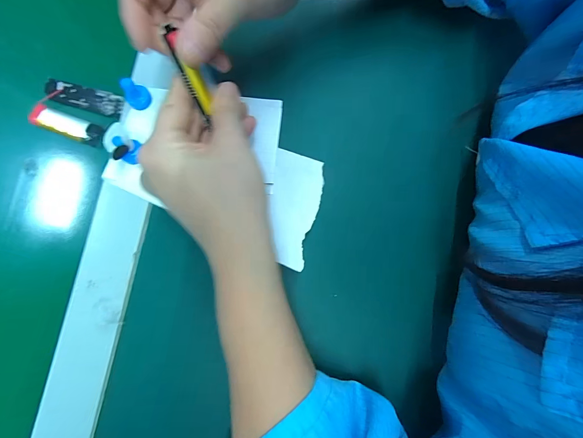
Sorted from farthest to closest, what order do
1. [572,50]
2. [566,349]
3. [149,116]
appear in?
[149,116]
[572,50]
[566,349]

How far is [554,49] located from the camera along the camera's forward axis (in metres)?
0.186

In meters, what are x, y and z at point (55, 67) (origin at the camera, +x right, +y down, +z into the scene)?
(-0.634, -0.407, 0.813)

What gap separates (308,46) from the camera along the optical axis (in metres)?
0.263

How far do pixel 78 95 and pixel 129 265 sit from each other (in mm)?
149

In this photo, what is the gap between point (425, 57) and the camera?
25.6 centimetres

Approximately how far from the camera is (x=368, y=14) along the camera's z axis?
0.265 metres

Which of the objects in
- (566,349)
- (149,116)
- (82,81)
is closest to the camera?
(566,349)

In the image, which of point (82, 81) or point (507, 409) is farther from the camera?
point (82, 81)

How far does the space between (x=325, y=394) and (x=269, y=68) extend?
0.806 feet

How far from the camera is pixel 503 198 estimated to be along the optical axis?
7.40 inches

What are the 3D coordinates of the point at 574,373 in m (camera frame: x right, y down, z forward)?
(0.112, 0.061, 0.120)

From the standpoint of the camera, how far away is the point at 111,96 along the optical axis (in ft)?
0.806

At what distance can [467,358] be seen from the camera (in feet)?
0.569

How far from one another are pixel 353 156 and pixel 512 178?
112 millimetres

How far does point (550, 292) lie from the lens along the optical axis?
0.131 m

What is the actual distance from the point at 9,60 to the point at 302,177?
0.939 metres

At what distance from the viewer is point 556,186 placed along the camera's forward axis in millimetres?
154

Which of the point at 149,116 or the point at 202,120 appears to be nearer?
the point at 202,120

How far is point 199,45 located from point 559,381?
0.759 feet

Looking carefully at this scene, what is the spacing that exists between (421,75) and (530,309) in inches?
7.76

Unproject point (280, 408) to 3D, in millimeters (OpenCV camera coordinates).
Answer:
(-5, 94, 151)

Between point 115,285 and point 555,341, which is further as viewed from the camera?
point 115,285
